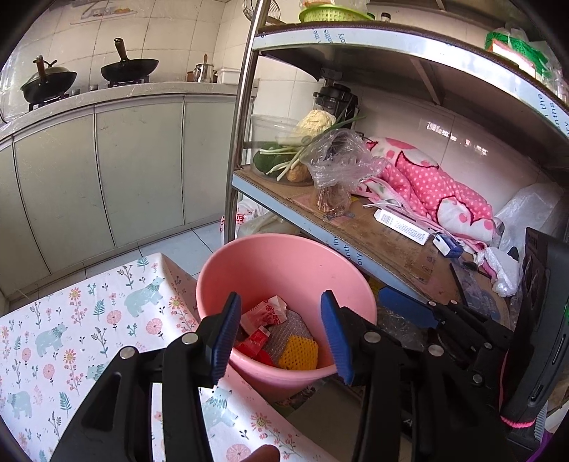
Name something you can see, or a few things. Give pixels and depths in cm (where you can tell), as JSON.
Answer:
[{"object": "pink plastic bucket", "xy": [284, 263], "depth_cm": 36.1}, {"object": "floral bear cloth", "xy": [70, 320]}]

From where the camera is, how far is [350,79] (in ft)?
2.053

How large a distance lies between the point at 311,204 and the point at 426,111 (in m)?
0.494

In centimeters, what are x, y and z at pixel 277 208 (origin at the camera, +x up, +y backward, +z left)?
(5.3, -50.5, 1.6)

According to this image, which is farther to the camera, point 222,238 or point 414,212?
point 222,238

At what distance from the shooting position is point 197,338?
2.85 inches

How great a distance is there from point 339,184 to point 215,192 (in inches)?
33.48

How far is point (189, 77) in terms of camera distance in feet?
3.344

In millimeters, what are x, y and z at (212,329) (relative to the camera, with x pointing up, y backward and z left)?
(-41, -81, 30)

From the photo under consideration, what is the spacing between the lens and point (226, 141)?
101.7 cm

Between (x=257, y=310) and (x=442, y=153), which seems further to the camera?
(x=442, y=153)

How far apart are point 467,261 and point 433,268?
0.175m

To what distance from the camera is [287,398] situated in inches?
12.53

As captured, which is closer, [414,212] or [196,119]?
[414,212]

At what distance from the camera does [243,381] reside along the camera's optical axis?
0.184 metres

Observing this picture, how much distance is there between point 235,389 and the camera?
0.167 meters

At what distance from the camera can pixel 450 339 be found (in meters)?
0.113

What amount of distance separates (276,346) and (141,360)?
326 mm
